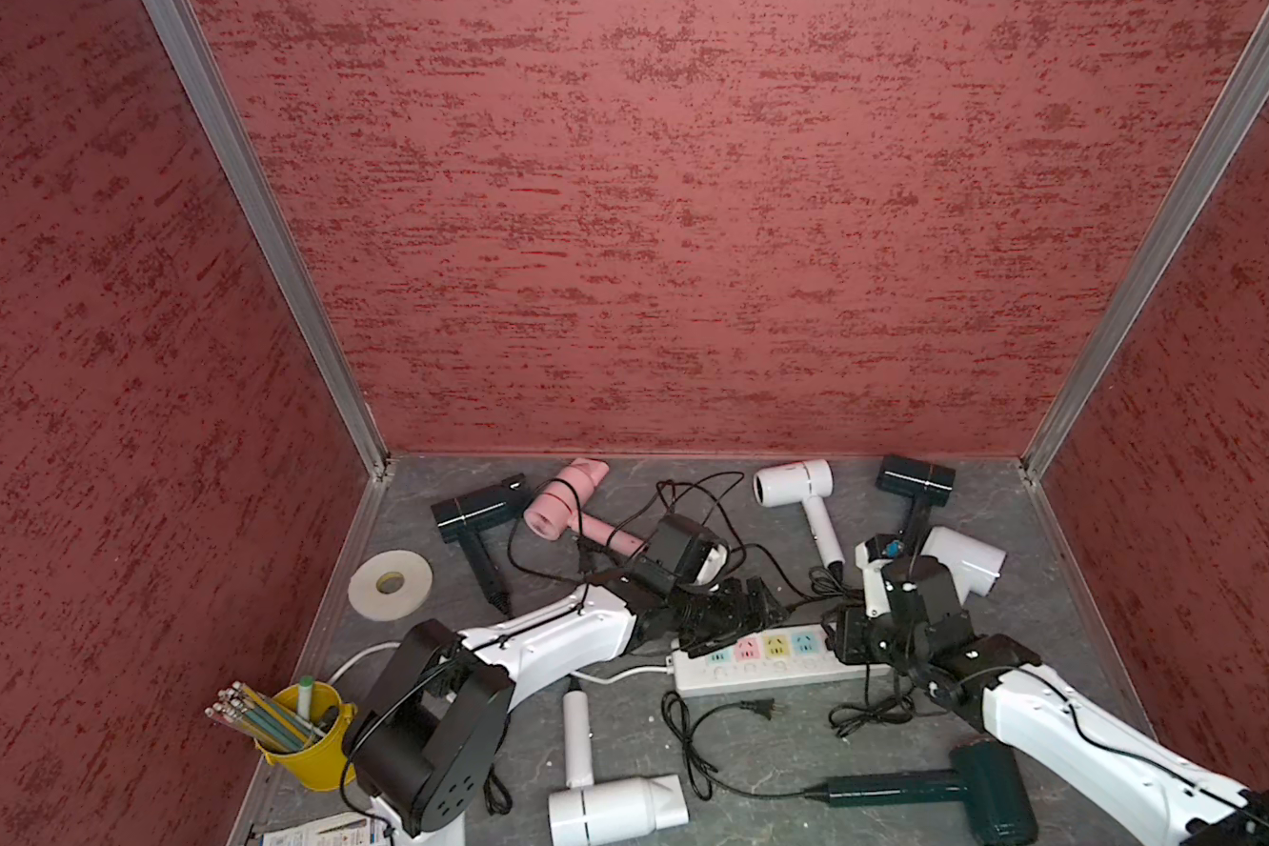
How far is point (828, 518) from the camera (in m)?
1.11
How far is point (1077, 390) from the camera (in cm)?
111.2
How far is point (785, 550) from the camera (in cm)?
109.6
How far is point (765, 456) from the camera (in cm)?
125.4
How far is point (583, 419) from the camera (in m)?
1.20
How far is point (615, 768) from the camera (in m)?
0.89
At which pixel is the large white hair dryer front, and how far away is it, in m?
(591, 811), 0.778 m
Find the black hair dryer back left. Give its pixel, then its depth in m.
(465, 517), 1.074 m
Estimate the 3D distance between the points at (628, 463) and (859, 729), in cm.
59.2
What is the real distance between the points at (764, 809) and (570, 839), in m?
0.24
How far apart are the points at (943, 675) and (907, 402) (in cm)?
65.8
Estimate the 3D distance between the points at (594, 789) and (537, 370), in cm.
65.1
